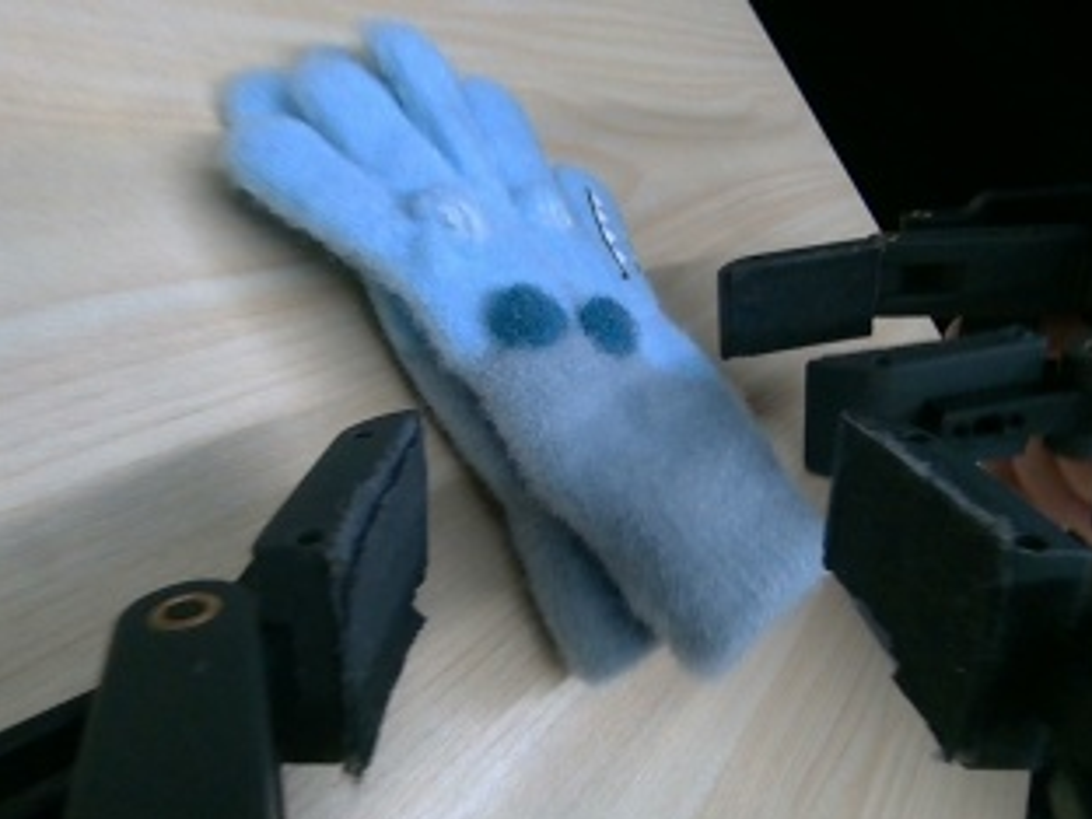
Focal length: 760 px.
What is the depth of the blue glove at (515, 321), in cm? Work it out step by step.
Real span ≈ 12.8 cm
Edges: (327, 49), (741, 648)
Apparent span = √((741 - 327)² + (648 - 49)²) = 728 px
Distance = focal length · real span / apparent span = 760 · 12.8 / 728 = 13.4 cm
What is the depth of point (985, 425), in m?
0.129
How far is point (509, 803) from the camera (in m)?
0.118
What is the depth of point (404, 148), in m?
0.135
